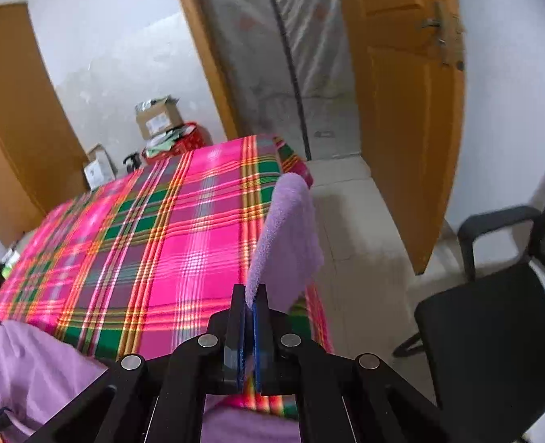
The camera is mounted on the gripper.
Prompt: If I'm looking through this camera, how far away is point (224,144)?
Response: around 531 mm

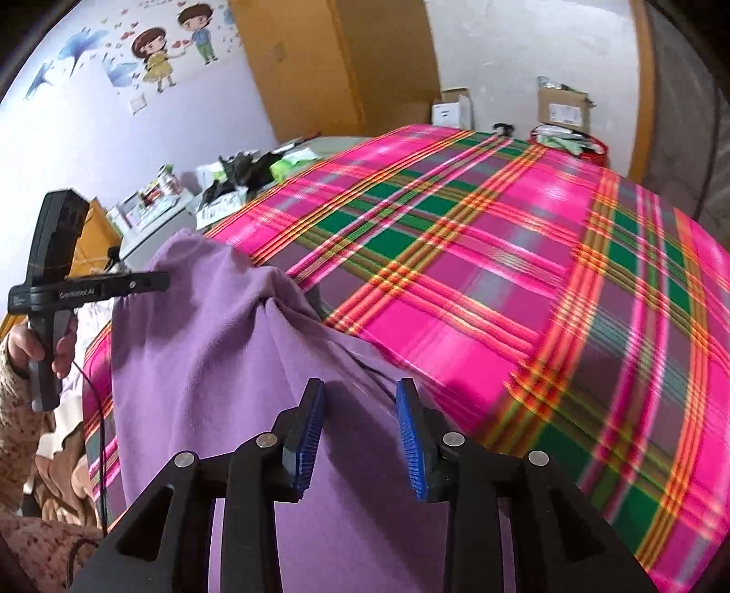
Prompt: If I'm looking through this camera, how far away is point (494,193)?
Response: around 269 mm

